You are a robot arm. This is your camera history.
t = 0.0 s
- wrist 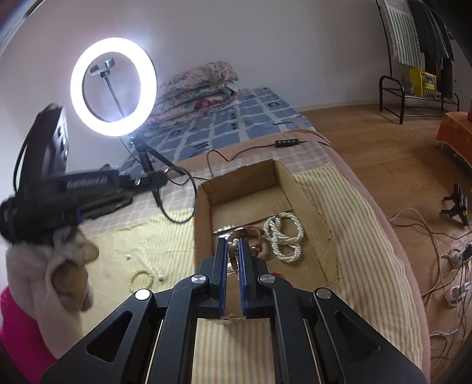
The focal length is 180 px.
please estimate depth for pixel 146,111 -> 35.1 centimeters
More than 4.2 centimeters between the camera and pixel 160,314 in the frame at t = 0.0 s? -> Yes
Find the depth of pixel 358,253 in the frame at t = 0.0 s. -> 21.7 centimeters
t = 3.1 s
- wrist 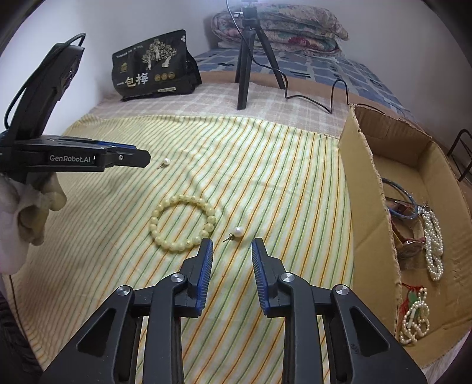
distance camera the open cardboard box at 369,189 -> 11.1 centimeters
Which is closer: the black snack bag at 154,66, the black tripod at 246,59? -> The black tripod
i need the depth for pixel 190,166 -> 20.1 centimeters
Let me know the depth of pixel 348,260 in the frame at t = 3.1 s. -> 12.6 centimeters
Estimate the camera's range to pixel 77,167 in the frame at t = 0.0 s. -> 61.6 centimeters
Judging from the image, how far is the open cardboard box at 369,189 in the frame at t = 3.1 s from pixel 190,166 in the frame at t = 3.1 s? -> 18.0 centimeters
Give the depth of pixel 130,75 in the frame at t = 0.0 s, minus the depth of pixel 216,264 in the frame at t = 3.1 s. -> 14.5 centimeters
